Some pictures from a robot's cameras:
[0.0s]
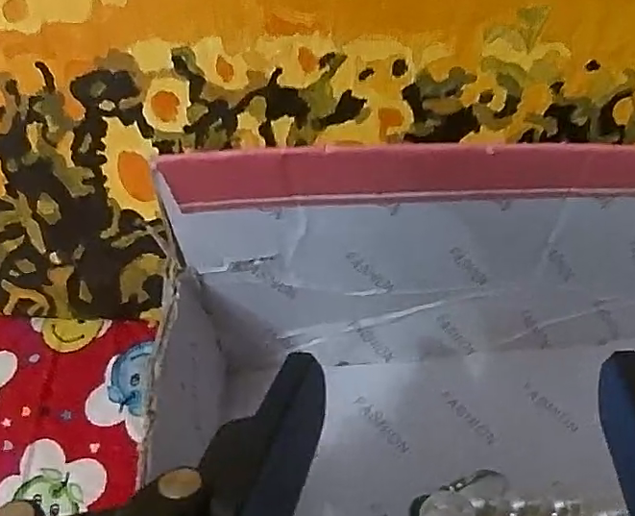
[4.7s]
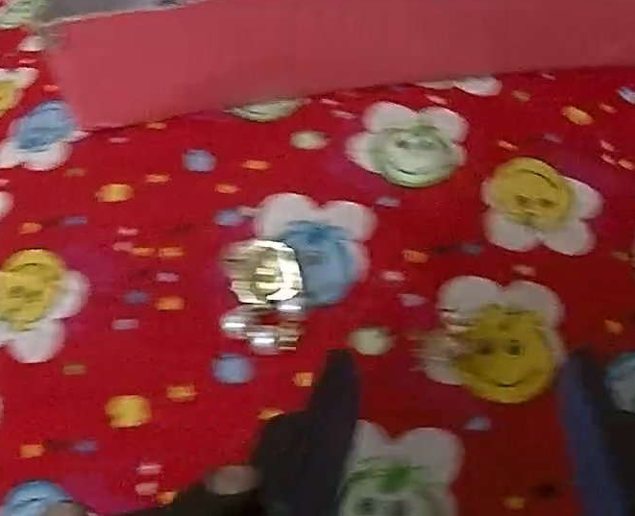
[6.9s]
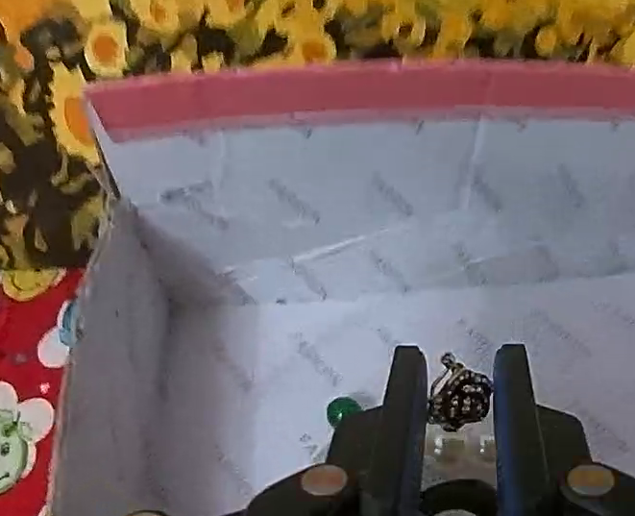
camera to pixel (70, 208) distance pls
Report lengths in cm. approximately 19.1 centimetres
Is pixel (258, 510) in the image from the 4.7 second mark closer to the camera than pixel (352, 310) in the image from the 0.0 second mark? yes
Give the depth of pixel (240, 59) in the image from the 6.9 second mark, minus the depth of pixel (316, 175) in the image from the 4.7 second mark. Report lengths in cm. -2.7 centimetres
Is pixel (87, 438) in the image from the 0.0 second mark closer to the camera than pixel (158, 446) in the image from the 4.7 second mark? no
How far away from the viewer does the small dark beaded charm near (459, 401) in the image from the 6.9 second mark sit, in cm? approximately 12.7 centimetres
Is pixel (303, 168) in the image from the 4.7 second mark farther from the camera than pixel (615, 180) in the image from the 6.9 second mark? yes
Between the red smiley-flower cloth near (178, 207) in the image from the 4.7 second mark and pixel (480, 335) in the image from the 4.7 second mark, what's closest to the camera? pixel (480, 335) in the image from the 4.7 second mark
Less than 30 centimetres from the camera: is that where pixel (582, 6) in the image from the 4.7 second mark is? yes
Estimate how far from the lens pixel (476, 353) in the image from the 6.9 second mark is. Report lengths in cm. approximately 17.6 centimetres
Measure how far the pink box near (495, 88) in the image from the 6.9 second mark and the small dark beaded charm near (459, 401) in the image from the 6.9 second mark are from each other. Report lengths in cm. approximately 7.2 centimetres
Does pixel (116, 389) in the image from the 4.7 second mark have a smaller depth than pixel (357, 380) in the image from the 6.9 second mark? yes
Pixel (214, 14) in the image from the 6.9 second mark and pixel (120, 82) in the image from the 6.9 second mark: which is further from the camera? pixel (214, 14) in the image from the 6.9 second mark
